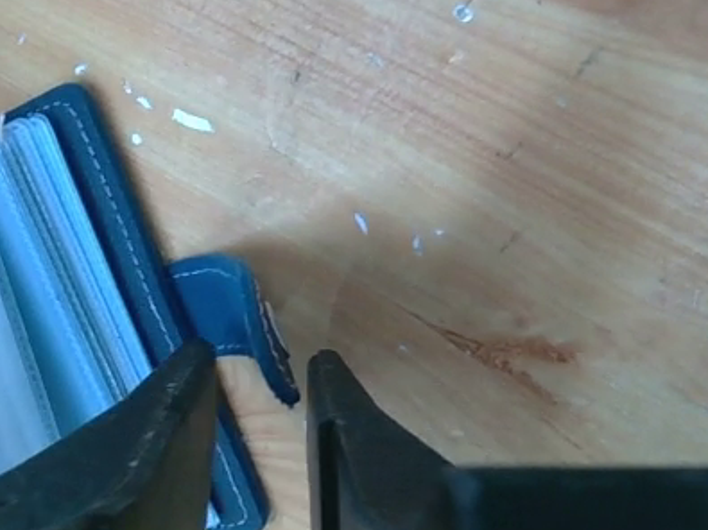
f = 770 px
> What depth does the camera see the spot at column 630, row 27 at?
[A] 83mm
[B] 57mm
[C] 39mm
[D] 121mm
D
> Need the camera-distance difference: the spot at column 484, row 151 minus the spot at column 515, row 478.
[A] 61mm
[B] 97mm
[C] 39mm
B
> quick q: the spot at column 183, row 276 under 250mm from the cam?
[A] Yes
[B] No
A
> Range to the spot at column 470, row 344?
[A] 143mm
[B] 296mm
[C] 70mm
A
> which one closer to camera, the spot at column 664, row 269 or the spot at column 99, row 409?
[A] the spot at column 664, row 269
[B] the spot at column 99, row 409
A
